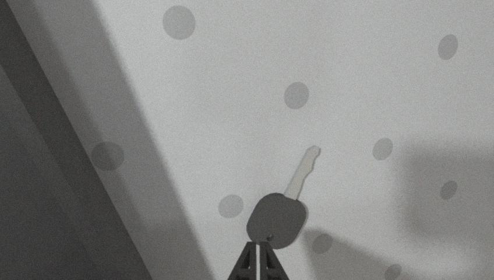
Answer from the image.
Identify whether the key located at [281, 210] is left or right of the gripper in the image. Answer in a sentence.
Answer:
In the photo, the key located at [281, 210] is found to the right of the gripper.
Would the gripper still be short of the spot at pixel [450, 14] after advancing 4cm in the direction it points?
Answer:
Yes.
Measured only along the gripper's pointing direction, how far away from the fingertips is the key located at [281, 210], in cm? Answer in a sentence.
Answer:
In the pointing direction, the distance still to close between the jaws and the key located at [281, 210] is 4.5cm.
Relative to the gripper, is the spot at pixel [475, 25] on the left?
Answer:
No.
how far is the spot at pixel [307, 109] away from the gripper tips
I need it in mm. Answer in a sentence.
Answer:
Measured from the fingertips, the spot at pixel [307, 109] is 69mm away.
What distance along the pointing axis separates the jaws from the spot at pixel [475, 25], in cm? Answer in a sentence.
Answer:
Along where the gripper points, the separation between its tips and the spot at pixel [475, 25] is 9.3cm.
